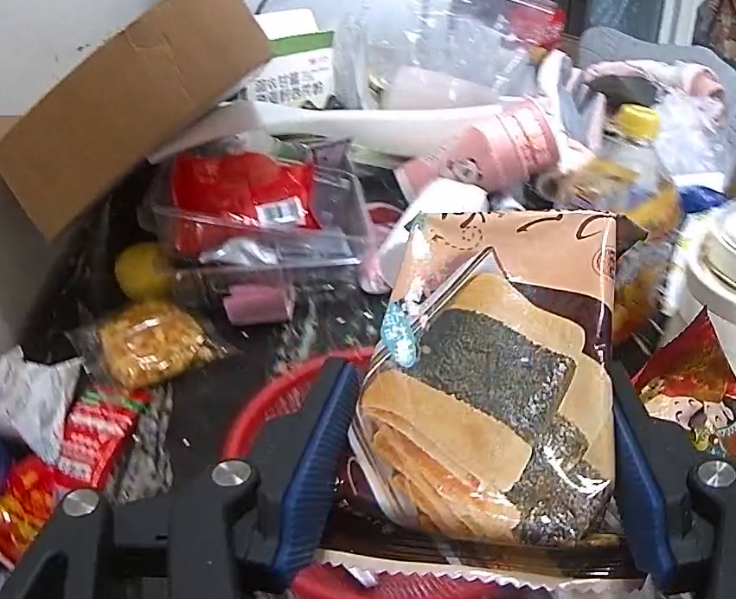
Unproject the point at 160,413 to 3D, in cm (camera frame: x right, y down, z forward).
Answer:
(-15.8, 8.7, 37.5)

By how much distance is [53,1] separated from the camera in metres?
0.464

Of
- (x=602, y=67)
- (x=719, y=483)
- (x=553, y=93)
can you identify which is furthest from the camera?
(x=602, y=67)

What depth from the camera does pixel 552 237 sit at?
0.399ft

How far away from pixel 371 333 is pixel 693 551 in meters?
0.388

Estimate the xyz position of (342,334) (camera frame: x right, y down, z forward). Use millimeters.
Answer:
(-21, 30, 449)

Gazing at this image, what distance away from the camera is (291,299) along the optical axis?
1.538ft

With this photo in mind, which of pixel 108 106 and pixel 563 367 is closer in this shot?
pixel 563 367

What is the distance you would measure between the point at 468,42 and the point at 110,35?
530 millimetres

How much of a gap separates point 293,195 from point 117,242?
24.1cm

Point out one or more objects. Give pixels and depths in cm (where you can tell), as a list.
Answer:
- tan seaweed-cracker packet [495, 382]: 10.5 cm
- red packet [697, 394]: 14.6 cm
- red basket [259, 413]

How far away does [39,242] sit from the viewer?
499 mm

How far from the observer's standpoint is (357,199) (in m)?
0.518

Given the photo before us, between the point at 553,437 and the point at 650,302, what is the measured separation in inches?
14.42

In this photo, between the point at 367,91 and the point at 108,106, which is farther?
the point at 367,91

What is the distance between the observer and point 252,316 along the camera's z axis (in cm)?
44.3

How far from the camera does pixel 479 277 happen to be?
0.121 metres

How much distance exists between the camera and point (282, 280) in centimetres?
46.2
